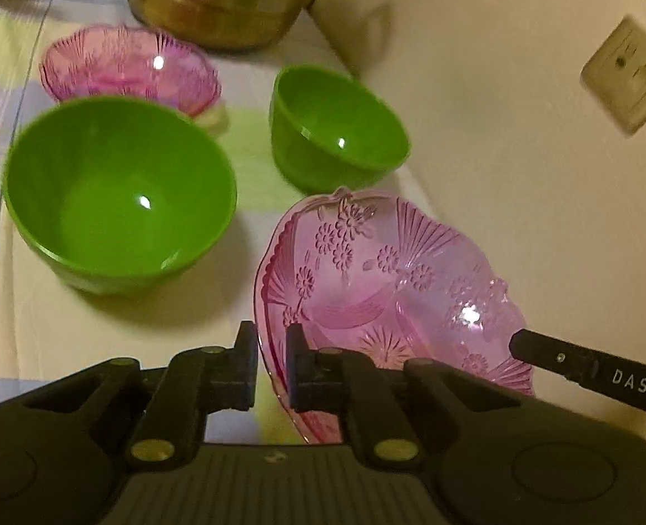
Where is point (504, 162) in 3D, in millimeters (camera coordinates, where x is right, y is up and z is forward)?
(206, 107, 425)

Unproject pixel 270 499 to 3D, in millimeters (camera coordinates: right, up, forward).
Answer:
(-6, -34, 52)

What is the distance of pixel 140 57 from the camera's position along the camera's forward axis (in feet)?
1.24

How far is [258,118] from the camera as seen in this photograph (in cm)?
44.1

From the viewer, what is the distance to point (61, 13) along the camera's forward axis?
0.39 meters

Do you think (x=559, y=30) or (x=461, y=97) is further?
(x=461, y=97)

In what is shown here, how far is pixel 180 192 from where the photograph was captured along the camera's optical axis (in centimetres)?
28.1

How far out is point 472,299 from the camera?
0.782ft

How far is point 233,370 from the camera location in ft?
0.32

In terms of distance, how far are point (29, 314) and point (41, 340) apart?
20mm

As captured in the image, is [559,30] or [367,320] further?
[559,30]

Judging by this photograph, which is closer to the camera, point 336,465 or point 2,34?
point 336,465

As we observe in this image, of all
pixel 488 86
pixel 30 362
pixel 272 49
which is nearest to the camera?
pixel 30 362

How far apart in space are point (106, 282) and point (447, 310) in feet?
0.64

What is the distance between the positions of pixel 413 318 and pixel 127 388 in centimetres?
18.7

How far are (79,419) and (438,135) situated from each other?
1.696 ft

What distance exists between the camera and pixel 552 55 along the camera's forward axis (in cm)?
35.3

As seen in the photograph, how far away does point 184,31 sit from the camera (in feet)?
1.41

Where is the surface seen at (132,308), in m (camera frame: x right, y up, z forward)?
(-0.129, -0.033, 0.262)

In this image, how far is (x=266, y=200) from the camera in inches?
14.84

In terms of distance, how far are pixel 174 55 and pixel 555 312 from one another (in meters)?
0.49

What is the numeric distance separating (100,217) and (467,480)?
0.28 m

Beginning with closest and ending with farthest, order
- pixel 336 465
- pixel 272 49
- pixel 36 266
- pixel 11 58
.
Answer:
pixel 336 465
pixel 36 266
pixel 11 58
pixel 272 49
